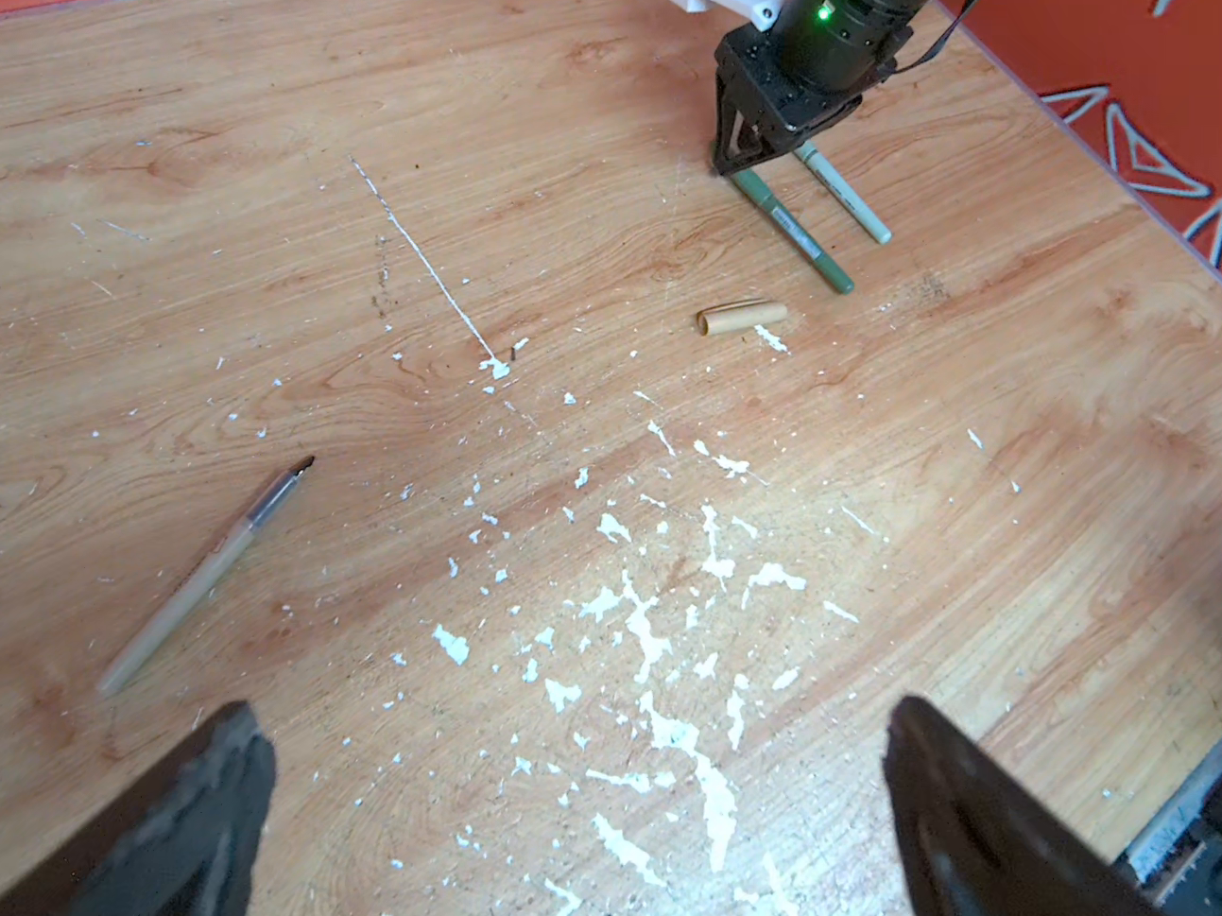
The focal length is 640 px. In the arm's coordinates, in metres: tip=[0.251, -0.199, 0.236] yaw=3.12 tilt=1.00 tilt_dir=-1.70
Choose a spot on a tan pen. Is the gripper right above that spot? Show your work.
Tan pen: pixel (205, 574)
Going straight down, the gripper lands at: (488, 752)
Gap right in the picture ≈ -0.131 m
Gap up in the picture ≈ 0.067 m
Picture right, in the arm's axes = (cos(yaw), sin(yaw)) = (cos(3.12), sin(3.12)) = (-1.000, 0.022)
Picture up, in the arm's axes = (-sin(yaw), cos(yaw)) = (-0.022, -1.000)
Move = gap right × picture right + gap up × picture up = -0.131 × (-1.000, 0.022) + 0.067 × (-0.022, -1.000) = (0.130, -0.070) m
New position = tip + move = (0.251, -0.199) + (0.130, -0.070) = (0.381, -0.269) m
Length of the move = √(0.130² + (-0.070)²) = 0.148 m
Lined up (within 0.02 m)? 0.148 ≥ 0.02, so no
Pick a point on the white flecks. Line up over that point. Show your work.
White flecks: pixel (639, 640)
Going straight down, the gripper lands at: (488, 752)
Gap right in the picture ≈ 0.072 m
Gap up in the picture ≈ 0.046 m
Picture right, in the arm's axes = (cos(yaw), sin(yaw)) = (cos(3.12), sin(3.12)) = (-1.000, 0.022)
Picture up, in the arm's axes = (-sin(yaw), cos(yaw)) = (-0.022, -1.000)
Move = gap right × picture right + gap up × picture up = 0.072 × (-1.000, 0.022) + 0.046 × (-0.022, -1.000) = (-0.073, -0.044) m
New position = tip + move = (0.251, -0.199) + (-0.073, -0.044) = (0.178, -0.243) m
Length of the move = √((-0.073)² + (-0.044)²) = 0.085 m
Lined up before moving (within 0.02 m)? 0.085 ≥ 0.02, so no
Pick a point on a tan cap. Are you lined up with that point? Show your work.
Tan cap: pixel (739, 316)
Going straight down, the gripper lands at: (488, 752)
Gap right in the picture ≈ 0.145 m
Gap up in the picture ≈ 0.224 m
Picture right, in the arm's axes = (cos(yaw), sin(yaw)) = (cos(3.12), sin(3.12)) = (-1.000, 0.022)
Picture up, in the arm's axes = (-sin(yaw), cos(yaw)) = (-0.022, -1.000)
Move = gap right × picture right + gap up × picture up = 0.145 × (-1.000, 0.022) + 0.224 × (-0.022, -1.000) = (-0.150, -0.221) m
New position = tip + move = (0.251, -0.199) + (-0.150, -0.221) = (0.101, -0.420) m
Length of the move = √((-0.150)² + (-0.221)²) = 0.267 m
Lined up (within 0.02 m)? 0.267 ≥ 0.02, so no
